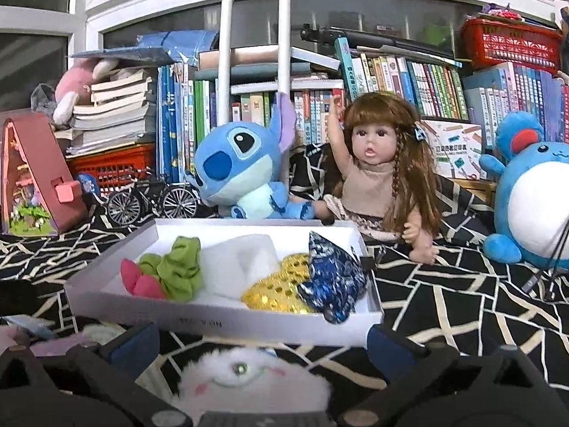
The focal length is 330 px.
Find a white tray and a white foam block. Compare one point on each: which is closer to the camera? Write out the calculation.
White tray: at (226, 324), depth ~ 26.7 cm
White foam block: at (242, 257), depth ~ 32.2 cm
Comparison: 26.7 < 32.2
Closer: white tray
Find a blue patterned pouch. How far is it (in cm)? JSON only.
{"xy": [332, 284], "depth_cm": 26.4}
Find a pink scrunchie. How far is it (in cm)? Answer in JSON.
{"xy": [135, 279], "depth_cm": 30.0}
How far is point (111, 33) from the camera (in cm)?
77.1
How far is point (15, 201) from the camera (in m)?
0.550
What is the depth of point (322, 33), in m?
0.535
